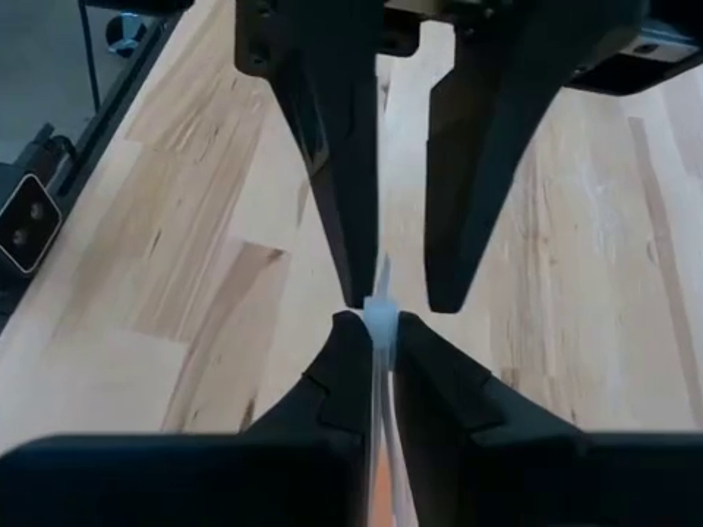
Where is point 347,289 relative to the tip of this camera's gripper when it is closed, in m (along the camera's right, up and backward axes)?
(-0.008, 0.012, -0.003)

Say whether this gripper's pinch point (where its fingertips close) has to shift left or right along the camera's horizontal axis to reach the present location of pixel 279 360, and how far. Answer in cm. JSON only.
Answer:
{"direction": "left", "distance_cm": 4.8}

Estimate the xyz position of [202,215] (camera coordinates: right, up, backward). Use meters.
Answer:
(-0.096, 0.031, -0.304)

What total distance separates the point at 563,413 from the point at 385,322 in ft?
0.757

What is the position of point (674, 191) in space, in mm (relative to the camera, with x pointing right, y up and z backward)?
(268, 60, -400)

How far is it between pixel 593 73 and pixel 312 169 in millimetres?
108

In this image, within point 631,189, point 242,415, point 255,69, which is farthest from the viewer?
point 631,189

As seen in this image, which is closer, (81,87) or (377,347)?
(377,347)

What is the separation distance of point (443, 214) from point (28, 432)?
8.98 inches

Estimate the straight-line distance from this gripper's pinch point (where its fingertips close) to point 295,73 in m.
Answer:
0.073

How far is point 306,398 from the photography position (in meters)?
0.066

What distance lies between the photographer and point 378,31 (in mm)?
101

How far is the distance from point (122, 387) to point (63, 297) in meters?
0.064

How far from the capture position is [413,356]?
0.274 ft

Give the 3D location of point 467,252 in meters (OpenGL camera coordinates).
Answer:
(0.028, 0.003, -0.114)

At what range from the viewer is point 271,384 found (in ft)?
0.853

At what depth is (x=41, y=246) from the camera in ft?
0.852

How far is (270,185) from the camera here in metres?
0.327

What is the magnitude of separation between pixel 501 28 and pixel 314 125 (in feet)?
0.165

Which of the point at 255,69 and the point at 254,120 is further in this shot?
the point at 254,120

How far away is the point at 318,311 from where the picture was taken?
11.32 inches

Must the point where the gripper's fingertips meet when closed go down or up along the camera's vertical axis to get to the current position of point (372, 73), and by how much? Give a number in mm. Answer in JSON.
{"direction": "up", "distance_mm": 59}

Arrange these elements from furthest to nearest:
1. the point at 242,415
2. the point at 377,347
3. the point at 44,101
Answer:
the point at 44,101, the point at 242,415, the point at 377,347

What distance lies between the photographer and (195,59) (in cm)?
37.4

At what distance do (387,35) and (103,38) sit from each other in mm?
1574

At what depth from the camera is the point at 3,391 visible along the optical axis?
231 millimetres
